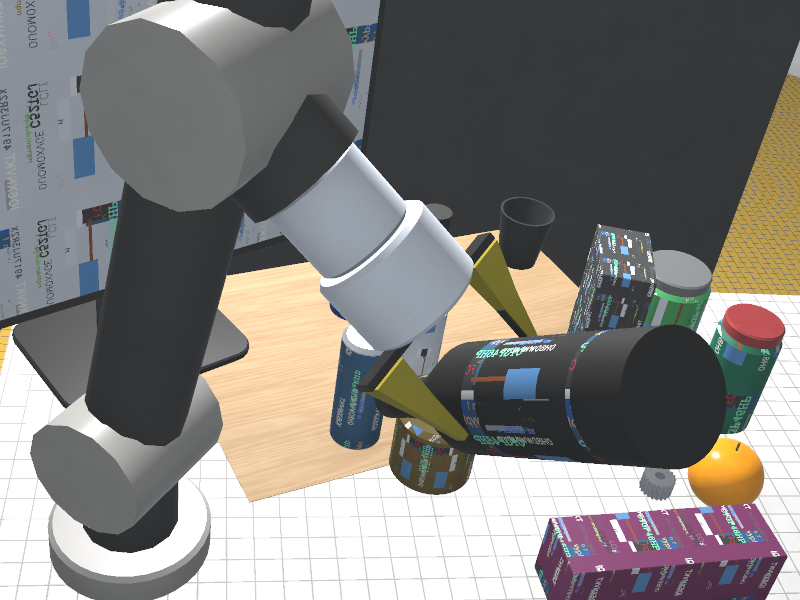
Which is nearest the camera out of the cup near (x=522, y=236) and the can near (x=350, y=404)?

can

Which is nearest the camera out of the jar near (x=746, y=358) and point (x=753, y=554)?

point (x=753, y=554)

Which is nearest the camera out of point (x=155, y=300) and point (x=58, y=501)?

point (x=155, y=300)

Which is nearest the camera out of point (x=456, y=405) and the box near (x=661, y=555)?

point (x=456, y=405)

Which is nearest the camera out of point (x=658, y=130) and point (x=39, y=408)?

point (x=39, y=408)

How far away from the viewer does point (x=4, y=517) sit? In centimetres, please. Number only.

98.1

